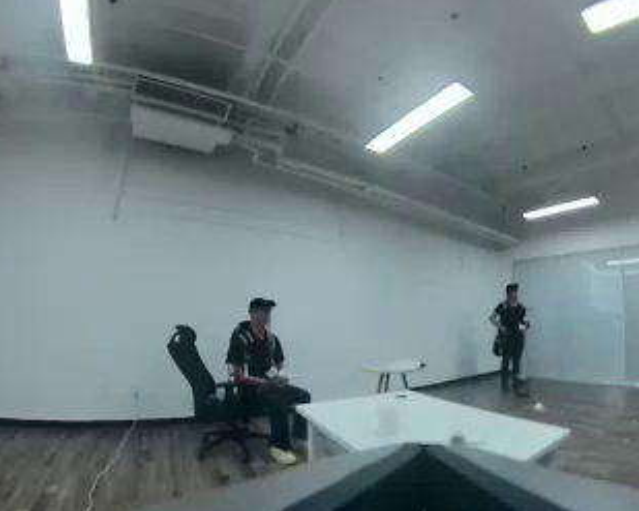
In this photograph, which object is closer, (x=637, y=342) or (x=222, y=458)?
(x=222, y=458)

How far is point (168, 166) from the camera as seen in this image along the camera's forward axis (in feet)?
10.52

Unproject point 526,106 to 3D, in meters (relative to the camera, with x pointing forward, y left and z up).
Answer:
(2.944, -2.216, 1.805)

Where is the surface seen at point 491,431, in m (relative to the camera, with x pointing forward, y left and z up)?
(0.772, -0.508, -0.547)

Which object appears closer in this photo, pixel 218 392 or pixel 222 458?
pixel 222 458

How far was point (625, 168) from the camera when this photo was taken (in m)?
3.21

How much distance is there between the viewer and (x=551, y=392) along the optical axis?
3218 millimetres

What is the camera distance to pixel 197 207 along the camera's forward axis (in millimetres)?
3287

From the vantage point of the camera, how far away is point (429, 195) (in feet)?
14.82

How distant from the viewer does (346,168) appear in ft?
12.99

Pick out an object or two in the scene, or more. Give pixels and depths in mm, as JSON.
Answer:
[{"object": "table", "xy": [441, 431], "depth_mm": 827}]

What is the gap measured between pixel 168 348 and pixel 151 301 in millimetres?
879

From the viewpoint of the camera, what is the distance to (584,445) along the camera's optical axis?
1.61 metres

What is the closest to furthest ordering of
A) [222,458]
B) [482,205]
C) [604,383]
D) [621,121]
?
[222,458], [621,121], [604,383], [482,205]

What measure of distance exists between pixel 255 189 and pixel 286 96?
1.04 metres

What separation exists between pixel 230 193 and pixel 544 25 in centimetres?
335.4

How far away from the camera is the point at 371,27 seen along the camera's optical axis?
2391 millimetres

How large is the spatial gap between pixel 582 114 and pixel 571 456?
12.199ft
